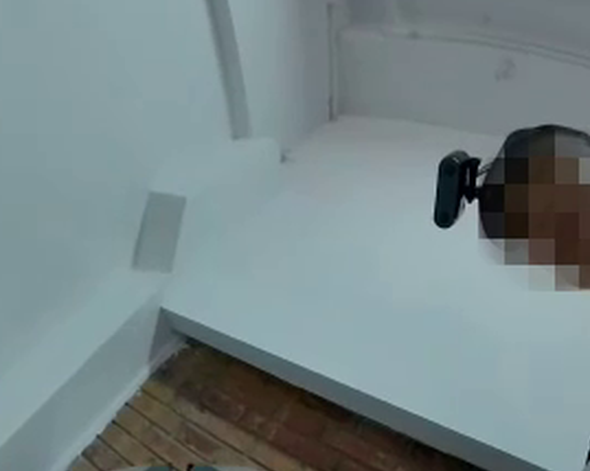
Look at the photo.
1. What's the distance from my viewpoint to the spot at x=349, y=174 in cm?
130.4 cm
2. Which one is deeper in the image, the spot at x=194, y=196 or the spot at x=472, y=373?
the spot at x=194, y=196
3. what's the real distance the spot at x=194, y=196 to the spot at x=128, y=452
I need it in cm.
63.9 cm
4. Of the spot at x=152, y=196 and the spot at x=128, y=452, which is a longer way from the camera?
the spot at x=152, y=196
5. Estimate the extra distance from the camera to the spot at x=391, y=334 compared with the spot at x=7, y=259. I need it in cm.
22.0 cm
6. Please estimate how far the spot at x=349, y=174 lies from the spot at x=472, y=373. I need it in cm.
83.8 cm
